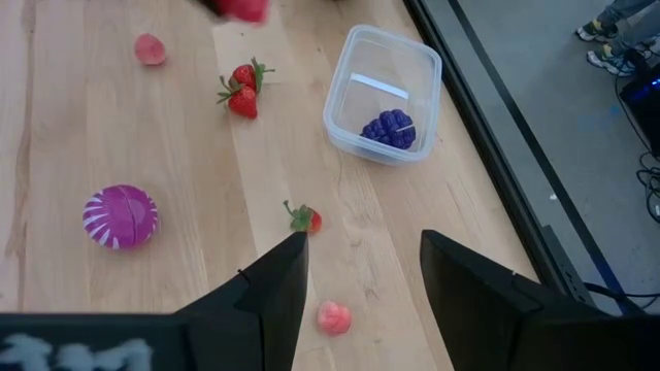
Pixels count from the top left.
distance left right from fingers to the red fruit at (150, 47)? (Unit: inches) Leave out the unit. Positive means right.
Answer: -8
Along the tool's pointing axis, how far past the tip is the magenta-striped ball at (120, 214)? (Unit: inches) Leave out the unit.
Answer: 6
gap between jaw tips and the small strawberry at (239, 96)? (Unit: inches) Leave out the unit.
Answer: 12
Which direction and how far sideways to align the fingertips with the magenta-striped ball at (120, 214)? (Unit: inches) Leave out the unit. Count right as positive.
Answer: -7
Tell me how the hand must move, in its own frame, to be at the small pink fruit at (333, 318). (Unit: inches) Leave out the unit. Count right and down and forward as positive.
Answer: 0, 6, 5
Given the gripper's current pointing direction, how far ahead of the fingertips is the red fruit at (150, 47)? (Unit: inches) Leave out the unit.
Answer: 12
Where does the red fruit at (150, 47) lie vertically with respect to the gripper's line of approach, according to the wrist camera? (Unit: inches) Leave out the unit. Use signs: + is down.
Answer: -3
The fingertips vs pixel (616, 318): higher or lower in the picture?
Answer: higher
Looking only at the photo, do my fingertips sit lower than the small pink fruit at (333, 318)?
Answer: no
